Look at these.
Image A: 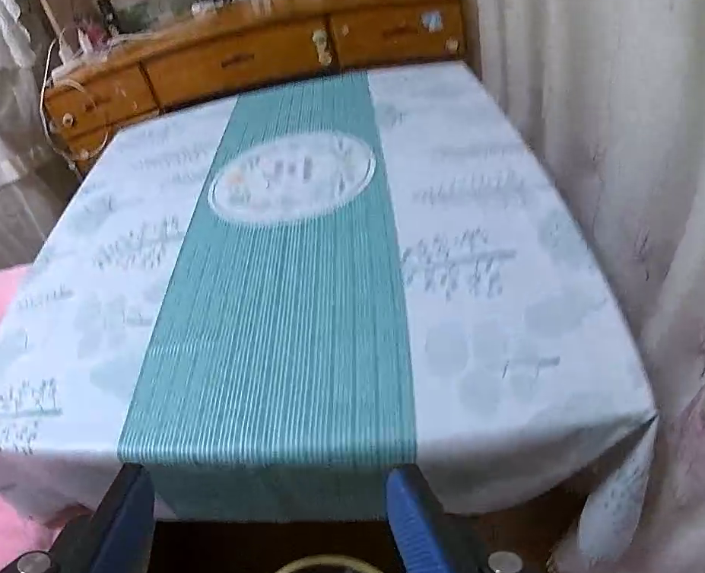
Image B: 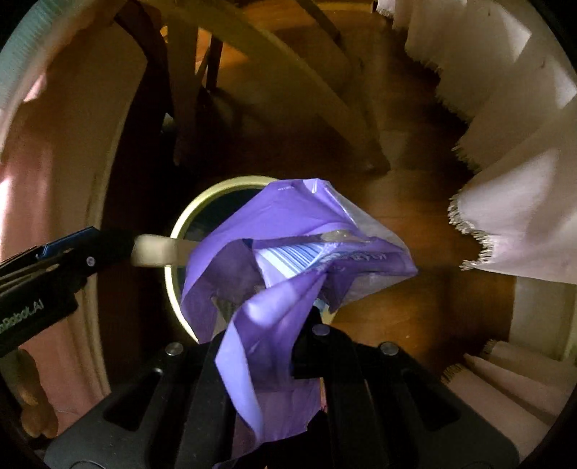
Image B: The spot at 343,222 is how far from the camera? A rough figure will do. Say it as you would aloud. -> Ninety-four millimetres
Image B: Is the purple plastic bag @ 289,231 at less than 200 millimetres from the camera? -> Yes
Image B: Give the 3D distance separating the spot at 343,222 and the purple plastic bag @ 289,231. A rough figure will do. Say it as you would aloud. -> Twenty-four millimetres
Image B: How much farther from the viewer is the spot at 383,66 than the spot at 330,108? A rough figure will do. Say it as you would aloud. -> Two hundred eighteen millimetres
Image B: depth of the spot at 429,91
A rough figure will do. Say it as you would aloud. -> Four hundred eighty-nine millimetres
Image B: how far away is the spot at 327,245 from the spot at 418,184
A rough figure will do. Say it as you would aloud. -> Five hundred thirteen millimetres
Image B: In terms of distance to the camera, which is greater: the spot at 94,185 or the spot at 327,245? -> The spot at 94,185
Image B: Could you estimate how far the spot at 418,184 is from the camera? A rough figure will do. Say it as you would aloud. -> Four hundred seventy-four millimetres
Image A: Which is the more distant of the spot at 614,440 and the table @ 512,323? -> The table @ 512,323
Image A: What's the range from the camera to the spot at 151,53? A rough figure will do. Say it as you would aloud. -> One thousand seventy-six millimetres
